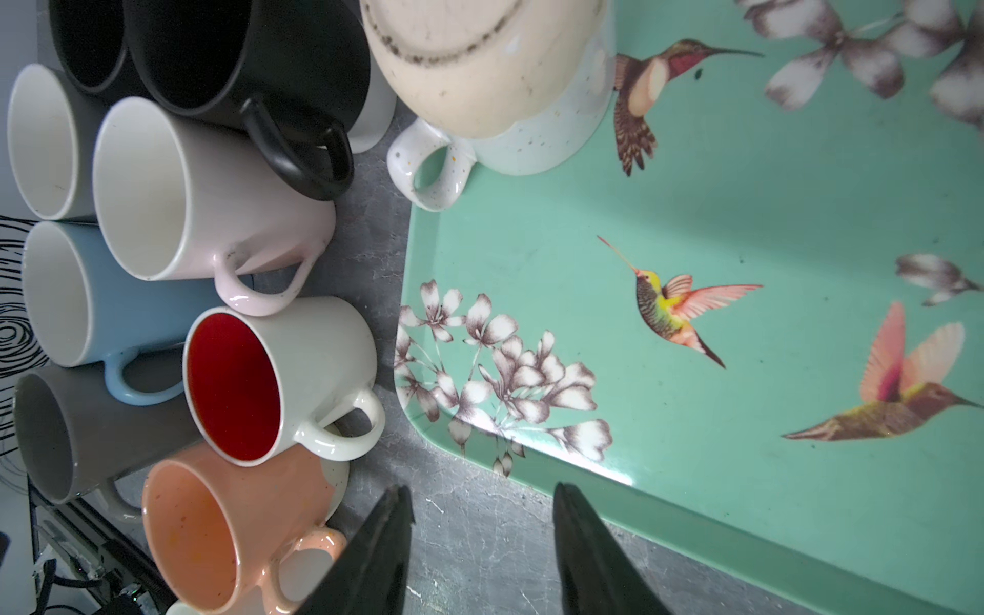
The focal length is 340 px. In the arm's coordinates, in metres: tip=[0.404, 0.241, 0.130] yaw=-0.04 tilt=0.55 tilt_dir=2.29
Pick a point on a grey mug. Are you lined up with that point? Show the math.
Grey mug: at (90, 438)
Spot straight below the gripper: (553, 382)
Offset right in the picture ≈ -0.251 m
Offset up in the picture ≈ -0.030 m
Picture right, in the arm's axes = (cos(yaw), sin(yaw)) = (cos(-0.04), sin(-0.04)) = (0.999, -0.040)
Picture up, in the arm's axes = (-sin(yaw), cos(yaw)) = (0.040, 0.999)
Move = offset right · picture right + offset up · picture up = -0.251 · (0.999, -0.040) + (-0.030) · (0.040, 0.999) = (-0.252, -0.020) m
Target = tip + move = (0.404, 0.241) + (-0.252, -0.020) = (0.152, 0.221) m
Distance to move = √((-0.252)² + (-0.020)²) = 0.253 m
Lined up (within 0.02 m)? 0.253 ≥ 0.02, so no
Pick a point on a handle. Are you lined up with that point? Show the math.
Handle: at (312, 180)
Spot straight below the gripper: (553, 382)
Offset right in the picture ≈ -0.100 m
Offset up in the picture ≈ 0.100 m
Picture right, in the arm's axes = (cos(yaw), sin(yaw)) = (cos(-0.04), sin(-0.04)) = (0.999, -0.040)
Picture up, in the arm's axes = (-sin(yaw), cos(yaw)) = (0.040, 0.999)
Move = offset right · picture right + offset up · picture up = -0.100 · (0.999, -0.040) + 0.100 · (0.040, 0.999) = (-0.096, 0.104) m
Target = tip + move = (0.404, 0.241) + (-0.096, 0.104) = (0.308, 0.345) m
Distance to move = √((-0.096)² + 0.104²) = 0.142 m
Lined up (within 0.02 m)? 0.142 ≥ 0.02, so no
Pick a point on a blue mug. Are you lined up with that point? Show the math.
Blue mug: at (100, 314)
Spot straight below the gripper: (553, 382)
Offset right in the picture ≈ -0.242 m
Offset up in the picture ≈ 0.038 m
Picture right, in the arm's axes = (cos(yaw), sin(yaw)) = (cos(-0.04), sin(-0.04)) = (0.999, -0.040)
Picture up, in the arm's axes = (-sin(yaw), cos(yaw)) = (0.040, 0.999)
Move = offset right · picture right + offset up · picture up = -0.242 · (0.999, -0.040) + 0.038 · (0.040, 0.999) = (-0.240, 0.048) m
Target = tip + move = (0.404, 0.241) + (-0.240, 0.048) = (0.164, 0.289) m
Distance to move = √((-0.240)² + 0.048²) = 0.245 m
Lined up (within 0.02 m)? 0.245 ≥ 0.02, so no
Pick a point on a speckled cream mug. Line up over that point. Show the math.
Speckled cream mug: at (538, 137)
Spot straight below the gripper: (553, 382)
Offset right in the picture ≈ 0.002 m
Offset up in the picture ≈ 0.112 m
Picture right, in the arm's axes = (cos(yaw), sin(yaw)) = (cos(-0.04), sin(-0.04)) = (0.999, -0.040)
Picture up, in the arm's axes = (-sin(yaw), cos(yaw)) = (0.040, 0.999)
Move = offset right · picture right + offset up · picture up = 0.002 · (0.999, -0.040) + 0.112 · (0.040, 0.999) = (0.006, 0.112) m
Target = tip + move = (0.404, 0.241) + (0.006, 0.112) = (0.410, 0.353) m
Distance to move = √(0.006² + 0.112²) = 0.112 m
Lined up before the move (within 0.02 m)? 0.112 ≥ 0.02, so no
